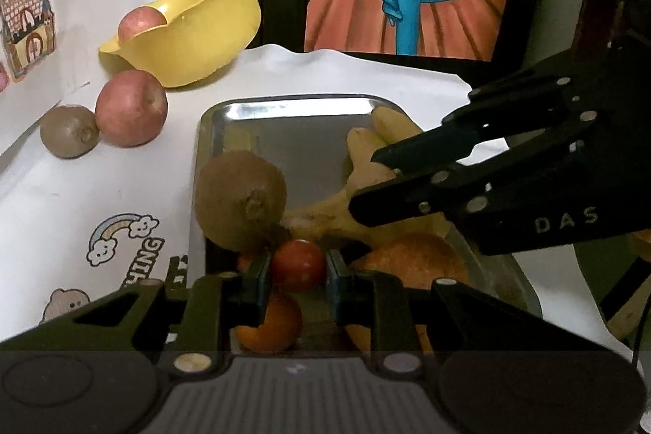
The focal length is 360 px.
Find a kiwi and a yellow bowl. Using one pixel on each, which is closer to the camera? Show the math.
Kiwi: at (239, 189), depth ≈ 18.1 cm
Yellow bowl: at (212, 14), depth ≈ 33.4 cm
Comparison: 18.1 < 33.4
Closer to the camera: kiwi
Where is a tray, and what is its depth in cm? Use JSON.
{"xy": [300, 133], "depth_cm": 34.4}
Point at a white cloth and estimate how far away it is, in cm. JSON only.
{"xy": [12, 246], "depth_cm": 19.8}
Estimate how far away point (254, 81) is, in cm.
45.0
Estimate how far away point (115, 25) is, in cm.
41.5
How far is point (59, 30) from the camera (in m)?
0.29
